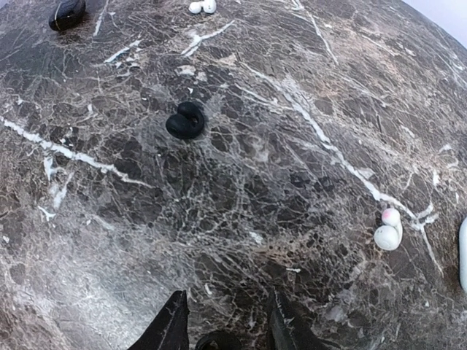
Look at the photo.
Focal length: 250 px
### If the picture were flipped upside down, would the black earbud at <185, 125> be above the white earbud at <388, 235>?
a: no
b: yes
a

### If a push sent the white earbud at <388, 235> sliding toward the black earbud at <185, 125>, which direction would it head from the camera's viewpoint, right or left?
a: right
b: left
b

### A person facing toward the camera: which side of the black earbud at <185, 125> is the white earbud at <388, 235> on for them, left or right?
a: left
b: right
a

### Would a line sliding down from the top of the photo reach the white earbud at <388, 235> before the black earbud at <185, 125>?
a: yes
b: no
b

